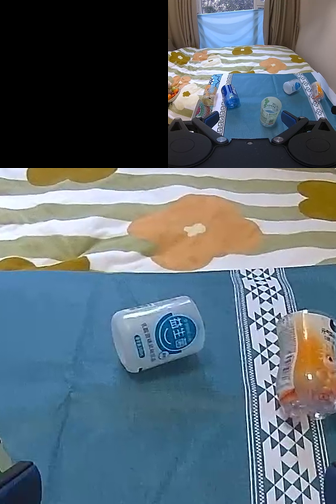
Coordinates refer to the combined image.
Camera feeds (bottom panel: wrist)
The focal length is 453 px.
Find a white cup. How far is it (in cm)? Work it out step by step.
Position in the image: (160, 333)
Edge pixels: (114, 345), (202, 318)
Apparent size = sqrt((202 - 114)^2 + (345 - 318)^2) = 92 px
Real size: about 8.4 cm
Depth = focal length * real size / apparent size = 453 * 8.4 / 92 = 41.4 cm
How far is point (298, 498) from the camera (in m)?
0.352
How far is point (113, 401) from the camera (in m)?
0.419
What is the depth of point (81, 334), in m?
0.483
